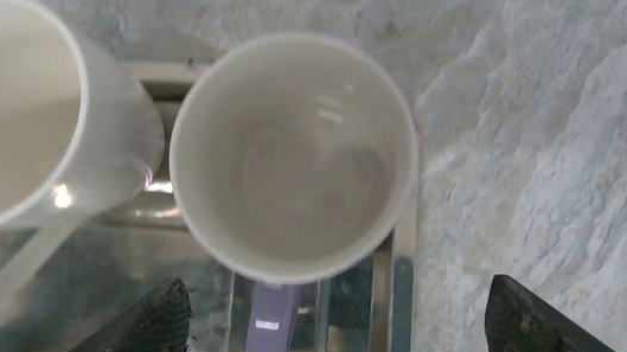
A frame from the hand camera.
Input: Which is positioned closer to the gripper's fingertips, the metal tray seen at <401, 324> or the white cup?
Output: the metal tray
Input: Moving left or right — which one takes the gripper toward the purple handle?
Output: left
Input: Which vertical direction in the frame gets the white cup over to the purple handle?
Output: down
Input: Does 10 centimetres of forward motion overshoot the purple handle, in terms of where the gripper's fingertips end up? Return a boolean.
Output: true
